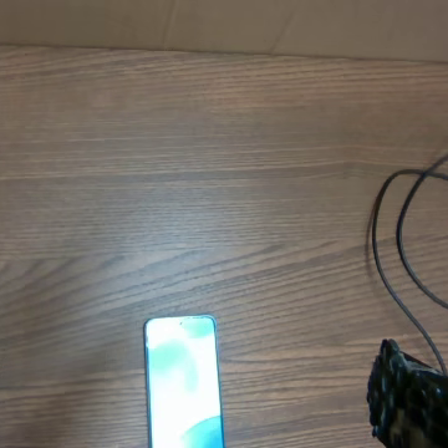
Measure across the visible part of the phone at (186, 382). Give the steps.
Real size ~ 7.5 cm
Edge pixels: (146, 384), (217, 381)
Size in the image = sqrt((217 - 146)**2 + (384 - 381)**2) = 71 px
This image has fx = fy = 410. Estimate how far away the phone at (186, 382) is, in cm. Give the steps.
Depth = focal length * real size / size in the image = 410 * 7.5 / 71 = 43.3 cm
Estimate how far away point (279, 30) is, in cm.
50.1
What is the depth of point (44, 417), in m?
0.39
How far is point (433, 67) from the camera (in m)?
0.60
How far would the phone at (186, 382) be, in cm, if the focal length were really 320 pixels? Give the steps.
Depth = focal length * real size / size in the image = 320 * 7.5 / 71 = 33.8 cm
